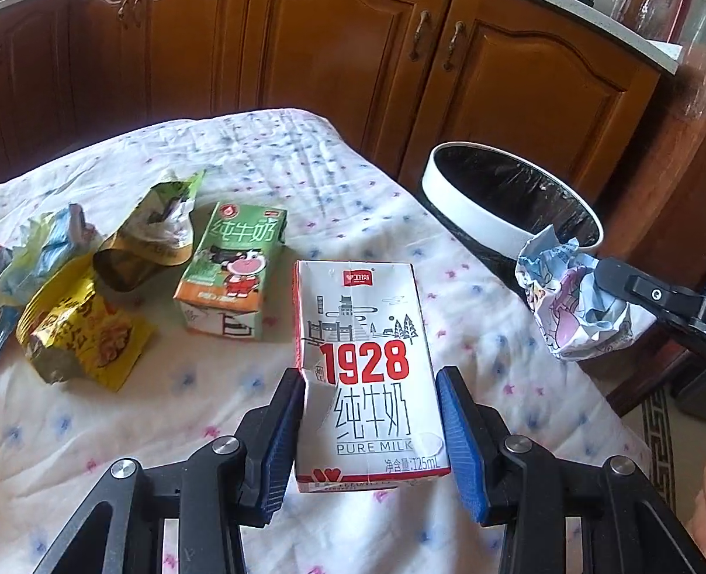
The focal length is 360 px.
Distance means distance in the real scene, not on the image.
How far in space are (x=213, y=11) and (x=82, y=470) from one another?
0.902m

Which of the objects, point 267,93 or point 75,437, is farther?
point 267,93

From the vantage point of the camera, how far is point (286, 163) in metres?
0.336

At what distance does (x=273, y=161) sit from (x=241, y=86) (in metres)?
0.586

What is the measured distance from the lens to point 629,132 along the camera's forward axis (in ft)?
1.927

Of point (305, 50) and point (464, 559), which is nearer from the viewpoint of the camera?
point (464, 559)

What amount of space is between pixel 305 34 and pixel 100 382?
74.6 centimetres

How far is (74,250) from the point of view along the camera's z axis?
0.555 ft

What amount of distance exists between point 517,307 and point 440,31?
590 mm

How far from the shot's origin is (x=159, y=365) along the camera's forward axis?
0.617 ft

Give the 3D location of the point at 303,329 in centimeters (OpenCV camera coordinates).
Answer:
(-1.6, 1.4, 11.7)

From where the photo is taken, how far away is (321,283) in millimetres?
126

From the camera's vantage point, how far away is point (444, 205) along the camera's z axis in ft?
1.043

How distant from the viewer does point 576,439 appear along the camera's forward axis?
19.0 centimetres

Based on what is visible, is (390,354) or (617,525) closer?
(617,525)

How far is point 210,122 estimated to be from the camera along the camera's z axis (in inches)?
15.63

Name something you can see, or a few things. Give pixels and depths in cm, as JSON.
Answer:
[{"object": "white milk carton", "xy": [363, 370], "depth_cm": 11.1}, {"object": "white-rimmed bin", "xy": [476, 214], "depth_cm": 29.5}, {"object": "green milk carton", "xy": [232, 276], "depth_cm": 20.2}, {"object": "white cloth", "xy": [182, 416], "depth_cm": 17.2}]

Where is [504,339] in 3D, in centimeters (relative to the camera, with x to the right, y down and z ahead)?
(10.2, 3.6, 23.7)
